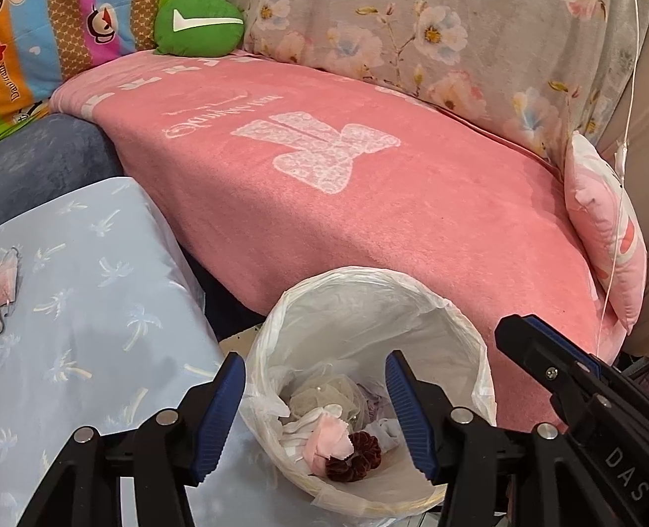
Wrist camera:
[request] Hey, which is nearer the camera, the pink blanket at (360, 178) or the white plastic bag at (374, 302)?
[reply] white plastic bag
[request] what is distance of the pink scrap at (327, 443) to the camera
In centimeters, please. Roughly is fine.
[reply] 34
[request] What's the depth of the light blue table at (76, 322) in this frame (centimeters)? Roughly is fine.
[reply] 23
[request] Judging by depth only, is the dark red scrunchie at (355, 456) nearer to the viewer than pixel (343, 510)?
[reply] No
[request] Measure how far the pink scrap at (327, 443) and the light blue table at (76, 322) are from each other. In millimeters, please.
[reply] 329
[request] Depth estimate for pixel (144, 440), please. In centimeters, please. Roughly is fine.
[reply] 6
